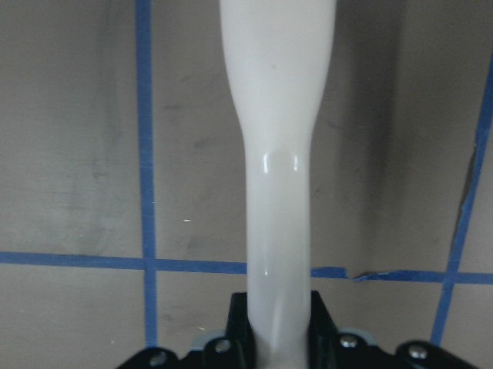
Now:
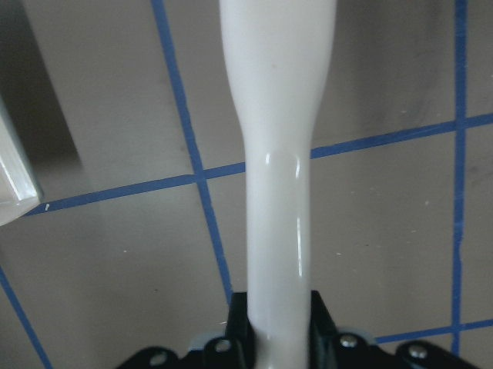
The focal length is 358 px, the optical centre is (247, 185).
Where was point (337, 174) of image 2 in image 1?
[103, 293]
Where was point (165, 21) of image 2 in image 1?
out of view
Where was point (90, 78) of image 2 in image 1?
out of view
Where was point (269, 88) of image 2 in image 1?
moved
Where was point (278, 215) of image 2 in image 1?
moved
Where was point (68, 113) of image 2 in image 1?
out of view
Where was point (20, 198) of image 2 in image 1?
out of view
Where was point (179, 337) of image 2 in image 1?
out of view
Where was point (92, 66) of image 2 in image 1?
out of view
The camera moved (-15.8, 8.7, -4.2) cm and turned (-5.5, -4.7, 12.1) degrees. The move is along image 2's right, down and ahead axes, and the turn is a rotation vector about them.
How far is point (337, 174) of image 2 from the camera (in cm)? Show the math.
Same point in image 1: (103, 293)
Lens distortion: small
Without the rotation = (103, 293) rotated by (5.5, 4.7, -12.1) degrees = (160, 277)
Parallax in x = 160 - 337 = -177 px
Pixels from centre = 160 - 247 = -87 px
Depth = (focal length * move right - pixels from centre * move ahead) / parallax = (358 * (-15.8) - (-87) * (-4.2)) / (-177) = (-5656.4 - 365.4) / (-177) = -6021.8 / (-177) = 34.0 cm
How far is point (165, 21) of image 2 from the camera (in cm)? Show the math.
Same point in image 1: out of view, so can't triangulate
Depth by eye ≈ 29.1 cm
